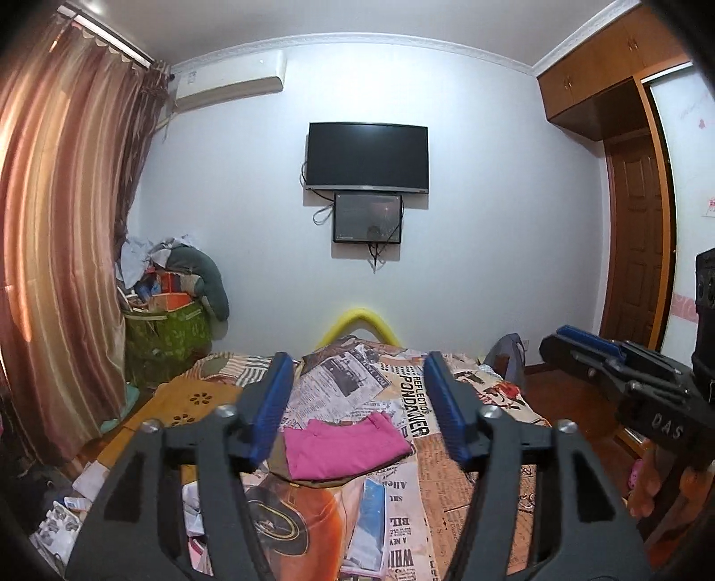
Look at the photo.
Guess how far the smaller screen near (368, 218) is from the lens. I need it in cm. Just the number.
153.6
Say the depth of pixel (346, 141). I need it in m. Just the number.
1.461
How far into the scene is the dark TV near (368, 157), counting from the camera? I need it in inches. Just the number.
58.4
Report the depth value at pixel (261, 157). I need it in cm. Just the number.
153.0
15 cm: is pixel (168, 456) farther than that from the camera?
No
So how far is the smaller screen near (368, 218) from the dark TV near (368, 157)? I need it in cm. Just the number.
36.6
